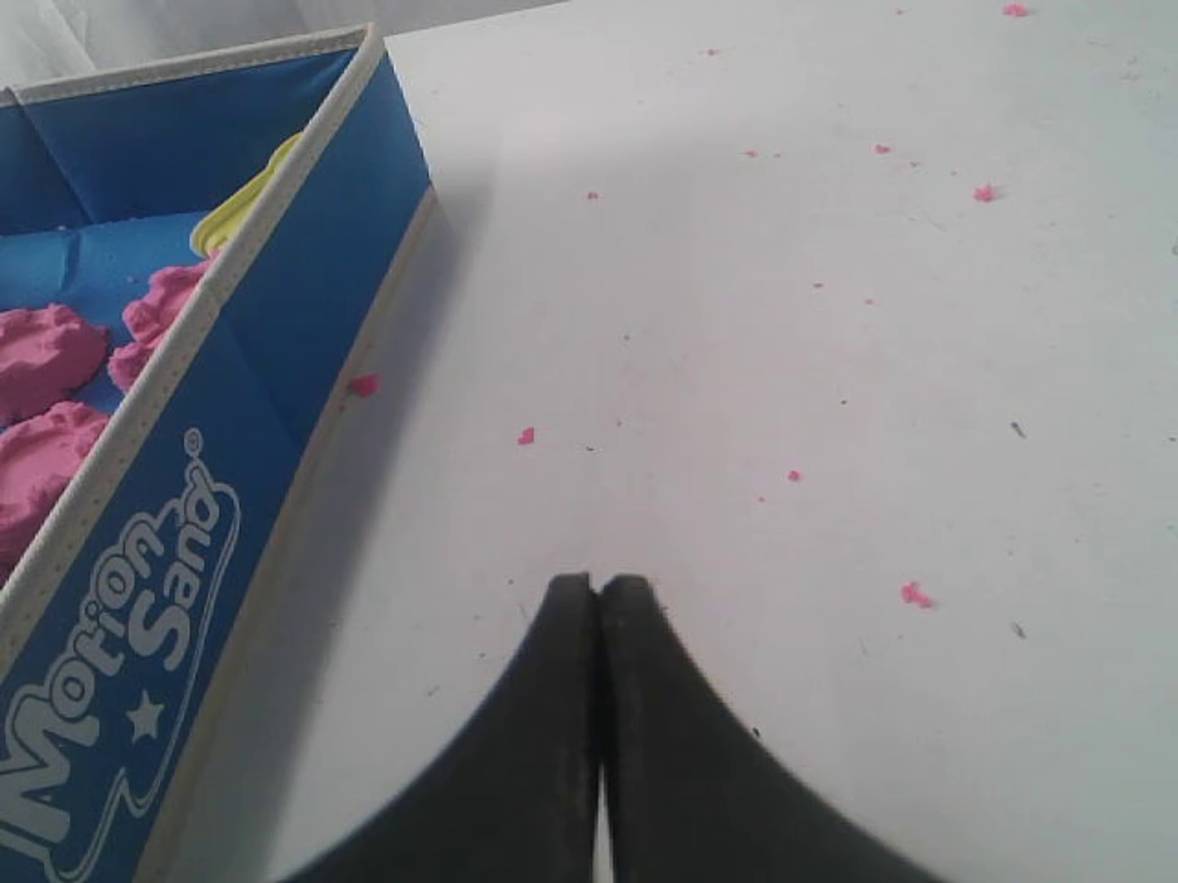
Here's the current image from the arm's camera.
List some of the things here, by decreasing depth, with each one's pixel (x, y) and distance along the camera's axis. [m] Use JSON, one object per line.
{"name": "yellow plastic mold", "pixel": [216, 230], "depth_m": 0.447}
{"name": "blue cardboard box", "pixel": [124, 624], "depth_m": 0.238}

